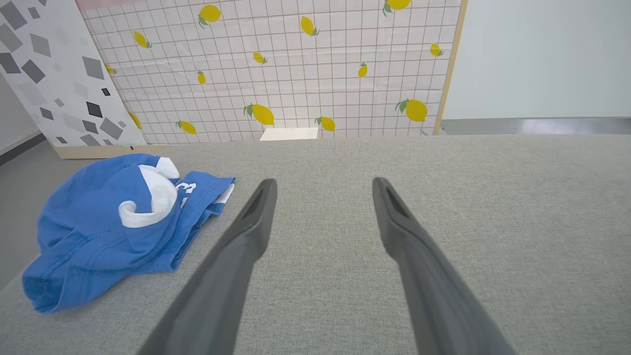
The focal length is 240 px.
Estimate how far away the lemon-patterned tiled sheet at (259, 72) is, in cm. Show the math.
Real size ≈ 124.8 cm
Edges: (109, 72), (446, 72)
Size in pixels = 446 - 109 = 337 px
Distance from the camera = focal length × real size / size in pixels = 240 × 124.8 / 337 = 88.9 cm
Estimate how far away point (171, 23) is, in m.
0.784
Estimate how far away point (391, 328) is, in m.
0.187
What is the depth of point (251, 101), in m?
0.928
